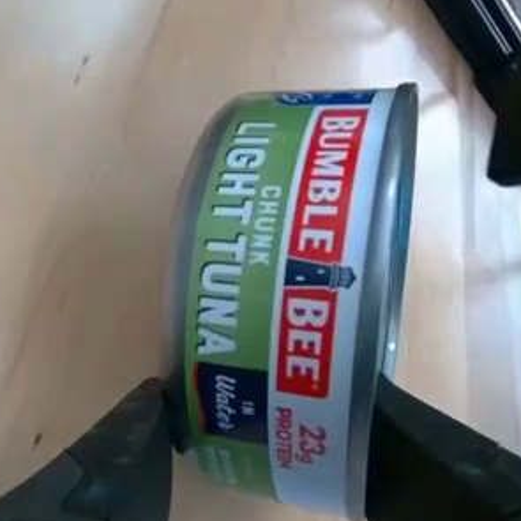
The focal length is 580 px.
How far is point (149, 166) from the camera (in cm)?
14.1
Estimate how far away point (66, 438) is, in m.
0.11
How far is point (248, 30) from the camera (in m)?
0.19
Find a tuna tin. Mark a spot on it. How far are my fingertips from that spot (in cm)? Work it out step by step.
Where the fingertips would meet: pixel (253, 411), depth ≈ 10.9 cm
Tuna tin: pixel (297, 186), depth ≈ 8.5 cm
Forward = object depth − fingertip depth = 8.5 − 10.9 = -2.4 cm
Right of the fingertips ≈ 0.4 cm
Down from the fingertips ≈ -3.7 cm
Distance = √(forward² + right² + down²) = √((-2.4)² + 0.4² + (-3.7)²) = 4.4 cm
